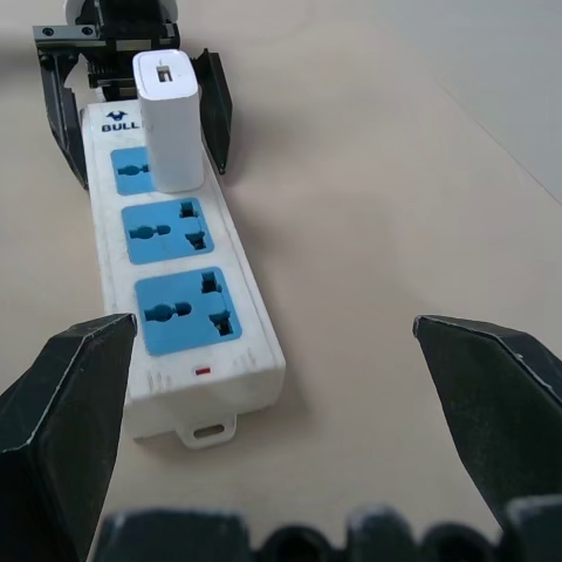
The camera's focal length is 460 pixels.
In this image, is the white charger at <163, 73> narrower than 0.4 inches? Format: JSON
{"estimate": false}
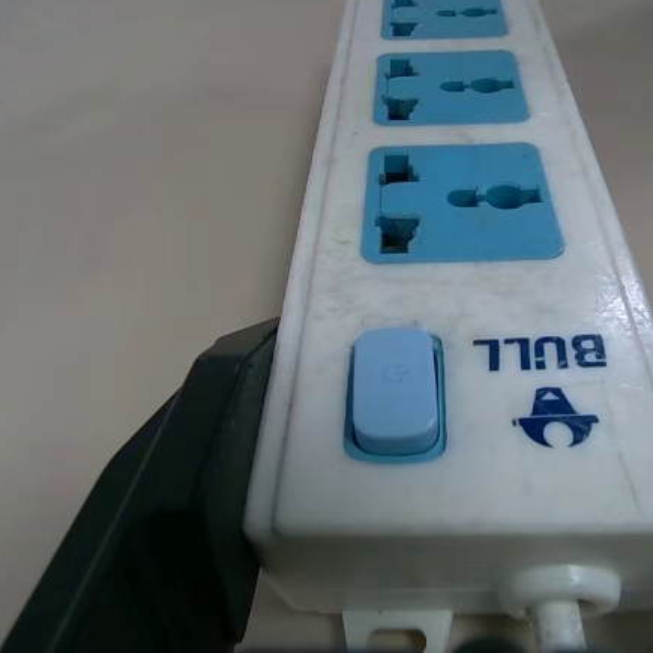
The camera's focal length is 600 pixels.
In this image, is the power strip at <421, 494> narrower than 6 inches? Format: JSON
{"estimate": true}
